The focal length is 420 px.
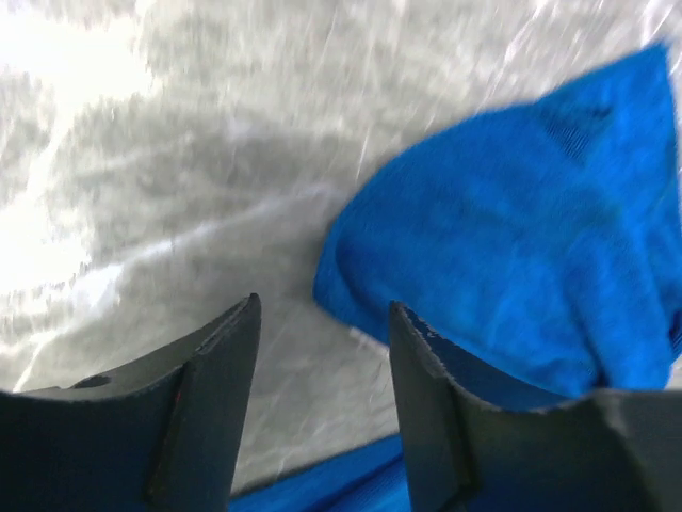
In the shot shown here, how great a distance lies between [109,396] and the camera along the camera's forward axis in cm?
6.1

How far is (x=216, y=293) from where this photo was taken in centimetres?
14.8

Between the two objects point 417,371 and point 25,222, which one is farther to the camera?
point 25,222

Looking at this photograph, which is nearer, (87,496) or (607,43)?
(87,496)

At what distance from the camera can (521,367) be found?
0.698ft

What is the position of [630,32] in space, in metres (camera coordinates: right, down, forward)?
(0.133, -0.104, 0.189)

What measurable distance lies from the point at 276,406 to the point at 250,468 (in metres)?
0.030

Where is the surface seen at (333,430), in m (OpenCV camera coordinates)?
(-0.003, 0.076, 0.184)

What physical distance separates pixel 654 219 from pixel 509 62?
134 mm

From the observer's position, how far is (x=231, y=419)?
0.378 feet

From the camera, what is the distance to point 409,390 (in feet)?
0.355

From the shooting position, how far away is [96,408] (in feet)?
0.173

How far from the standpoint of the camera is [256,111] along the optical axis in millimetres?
136

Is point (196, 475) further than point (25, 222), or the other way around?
point (25, 222)

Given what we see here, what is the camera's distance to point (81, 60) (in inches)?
4.52

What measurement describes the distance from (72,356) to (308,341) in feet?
0.267

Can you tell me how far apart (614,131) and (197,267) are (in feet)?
0.654

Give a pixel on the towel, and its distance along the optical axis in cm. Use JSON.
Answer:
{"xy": [533, 235], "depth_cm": 18.9}
